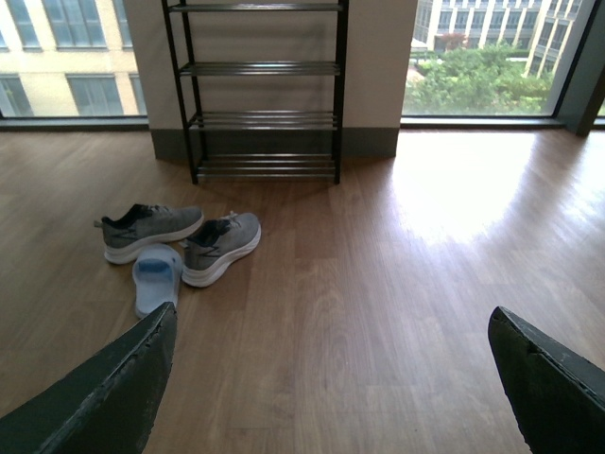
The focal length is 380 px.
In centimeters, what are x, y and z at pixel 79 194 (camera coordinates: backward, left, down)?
(-119.7, 71.4, -11.9)

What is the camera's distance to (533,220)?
1093 millimetres

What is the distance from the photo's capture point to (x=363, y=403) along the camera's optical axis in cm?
61.5

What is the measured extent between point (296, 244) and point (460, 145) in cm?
103.3

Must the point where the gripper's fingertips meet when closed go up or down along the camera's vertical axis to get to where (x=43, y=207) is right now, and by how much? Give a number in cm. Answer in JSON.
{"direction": "up", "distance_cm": 9.4}

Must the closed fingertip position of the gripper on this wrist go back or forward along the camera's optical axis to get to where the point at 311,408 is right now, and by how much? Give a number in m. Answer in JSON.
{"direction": "forward", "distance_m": 0.508}

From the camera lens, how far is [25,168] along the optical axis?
135.3 centimetres

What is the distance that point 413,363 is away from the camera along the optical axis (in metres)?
0.679

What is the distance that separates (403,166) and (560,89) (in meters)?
0.832

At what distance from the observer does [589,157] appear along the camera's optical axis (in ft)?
4.978

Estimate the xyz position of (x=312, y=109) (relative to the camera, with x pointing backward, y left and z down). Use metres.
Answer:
(-1.294, -0.033, -0.420)

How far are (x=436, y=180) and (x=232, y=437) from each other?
42.49 inches

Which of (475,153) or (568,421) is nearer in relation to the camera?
(568,421)

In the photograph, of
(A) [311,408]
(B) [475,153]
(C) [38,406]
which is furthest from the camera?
(B) [475,153]

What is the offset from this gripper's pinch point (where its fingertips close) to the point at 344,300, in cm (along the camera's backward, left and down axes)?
(-71.0, -8.2, 12.6)

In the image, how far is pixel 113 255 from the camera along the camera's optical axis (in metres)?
0.882

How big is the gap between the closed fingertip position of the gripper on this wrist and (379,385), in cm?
60.6

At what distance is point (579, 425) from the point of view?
7.0cm

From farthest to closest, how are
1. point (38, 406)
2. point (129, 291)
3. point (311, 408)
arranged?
point (129, 291), point (311, 408), point (38, 406)

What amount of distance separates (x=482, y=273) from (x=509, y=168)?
2.360 ft

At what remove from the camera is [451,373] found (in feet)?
2.176

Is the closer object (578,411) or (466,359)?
(578,411)

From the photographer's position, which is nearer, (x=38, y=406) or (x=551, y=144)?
(x=38, y=406)

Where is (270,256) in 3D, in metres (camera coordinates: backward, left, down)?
(-0.941, 0.080, 0.063)

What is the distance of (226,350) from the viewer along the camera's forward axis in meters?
0.700

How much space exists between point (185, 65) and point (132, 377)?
1280 millimetres

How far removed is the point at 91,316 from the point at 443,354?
0.700 metres
